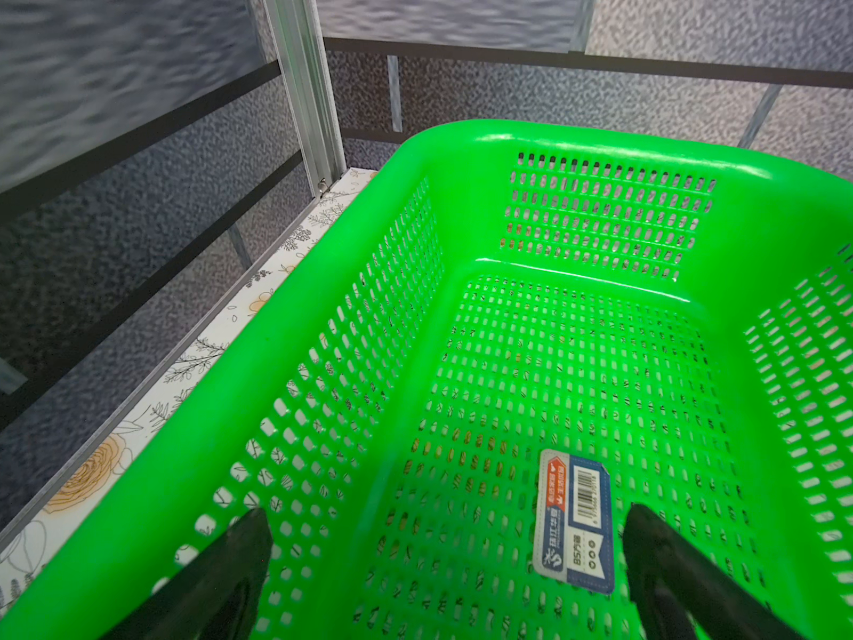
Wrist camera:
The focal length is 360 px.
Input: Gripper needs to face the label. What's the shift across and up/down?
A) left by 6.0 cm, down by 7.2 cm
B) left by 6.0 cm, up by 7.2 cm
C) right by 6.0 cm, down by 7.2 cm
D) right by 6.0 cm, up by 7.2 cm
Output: C) right by 6.0 cm, down by 7.2 cm
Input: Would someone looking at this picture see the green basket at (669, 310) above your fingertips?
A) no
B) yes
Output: B) yes
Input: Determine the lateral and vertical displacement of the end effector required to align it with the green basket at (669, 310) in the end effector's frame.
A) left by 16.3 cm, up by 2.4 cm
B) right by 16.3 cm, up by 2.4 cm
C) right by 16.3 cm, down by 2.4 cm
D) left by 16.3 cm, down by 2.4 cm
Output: C) right by 16.3 cm, down by 2.4 cm
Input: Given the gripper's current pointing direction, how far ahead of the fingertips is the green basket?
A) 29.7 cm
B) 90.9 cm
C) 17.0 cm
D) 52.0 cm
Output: C) 17.0 cm
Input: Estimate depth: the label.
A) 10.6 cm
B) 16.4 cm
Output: B) 16.4 cm
